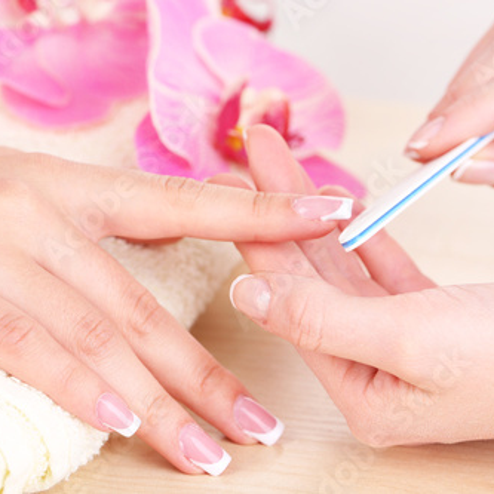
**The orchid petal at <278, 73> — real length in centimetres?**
6.3 cm

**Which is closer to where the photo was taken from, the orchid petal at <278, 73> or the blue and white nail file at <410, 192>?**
the blue and white nail file

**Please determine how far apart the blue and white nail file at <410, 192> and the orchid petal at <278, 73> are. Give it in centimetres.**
13.5 cm

